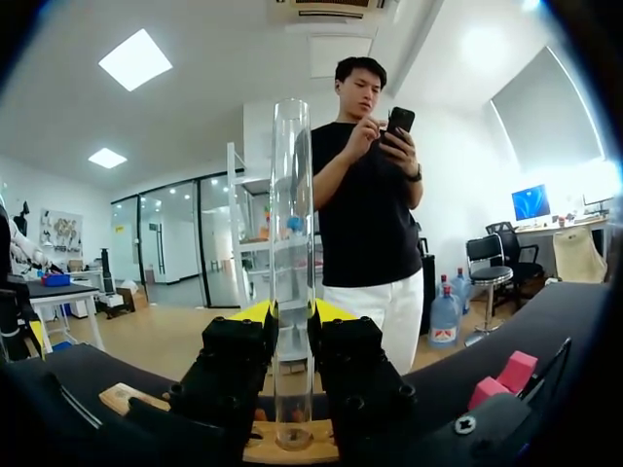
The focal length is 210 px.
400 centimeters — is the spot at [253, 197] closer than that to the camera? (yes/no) yes
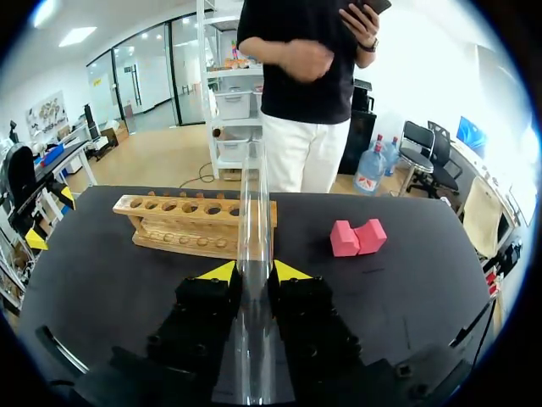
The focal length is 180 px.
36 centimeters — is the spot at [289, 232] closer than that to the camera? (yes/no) yes
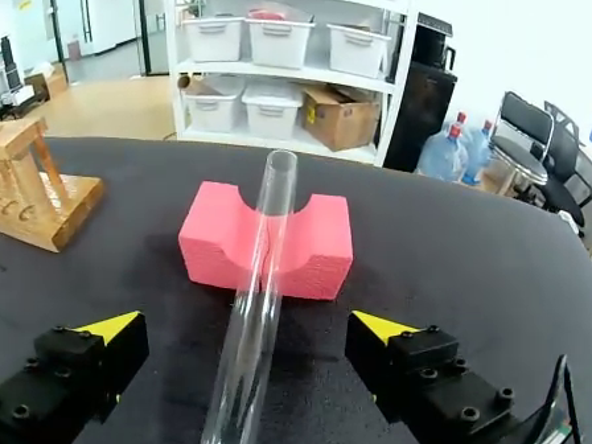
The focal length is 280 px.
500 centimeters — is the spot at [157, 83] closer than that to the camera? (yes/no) yes
